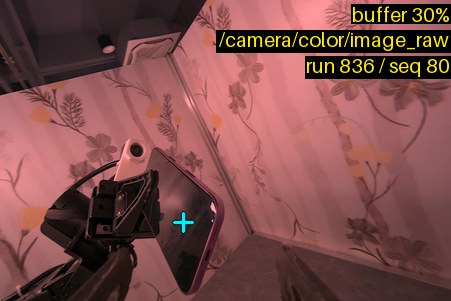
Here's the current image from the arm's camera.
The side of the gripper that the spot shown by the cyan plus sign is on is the left.
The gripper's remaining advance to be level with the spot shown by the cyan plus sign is 5cm.
